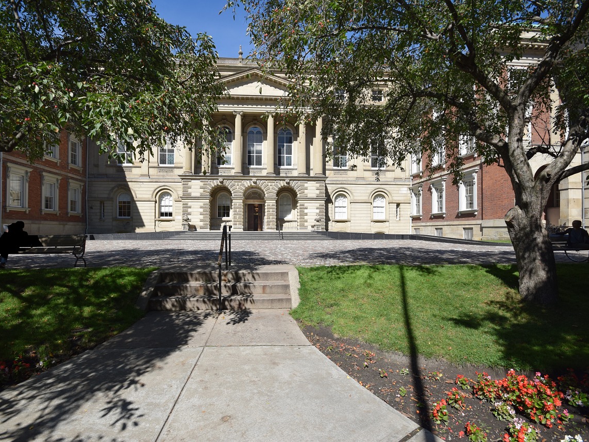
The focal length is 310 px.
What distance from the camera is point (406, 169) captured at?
33106mm

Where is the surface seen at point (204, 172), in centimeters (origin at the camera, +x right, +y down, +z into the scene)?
(-242, -128, 819)

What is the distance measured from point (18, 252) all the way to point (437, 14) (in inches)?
472

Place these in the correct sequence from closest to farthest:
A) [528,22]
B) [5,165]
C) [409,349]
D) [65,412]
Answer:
[65,412] < [409,349] < [528,22] < [5,165]

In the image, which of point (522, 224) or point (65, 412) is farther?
point (522, 224)

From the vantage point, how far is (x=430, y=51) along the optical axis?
22.1ft

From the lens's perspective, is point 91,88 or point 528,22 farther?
point 528,22

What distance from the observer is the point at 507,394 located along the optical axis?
3676 mm

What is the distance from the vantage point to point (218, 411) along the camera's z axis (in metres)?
3.06

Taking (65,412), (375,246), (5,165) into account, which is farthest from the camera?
(5,165)

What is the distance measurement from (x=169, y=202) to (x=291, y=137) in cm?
1381

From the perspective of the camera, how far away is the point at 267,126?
99.6 ft

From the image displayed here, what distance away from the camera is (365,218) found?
32.2 metres

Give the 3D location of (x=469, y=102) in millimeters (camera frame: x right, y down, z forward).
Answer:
(4417, -3013, 8115)

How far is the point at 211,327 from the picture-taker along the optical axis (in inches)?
209

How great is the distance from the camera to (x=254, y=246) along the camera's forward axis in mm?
16603

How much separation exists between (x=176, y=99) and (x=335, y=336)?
557cm

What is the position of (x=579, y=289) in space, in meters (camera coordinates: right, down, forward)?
(5.72, 1.39, 6.53)

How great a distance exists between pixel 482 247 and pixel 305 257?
10054mm

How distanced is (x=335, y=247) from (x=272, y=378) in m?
13.0

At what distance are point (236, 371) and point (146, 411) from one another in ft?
3.59

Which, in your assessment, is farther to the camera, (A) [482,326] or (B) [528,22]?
(B) [528,22]

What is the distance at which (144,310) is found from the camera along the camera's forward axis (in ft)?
19.7
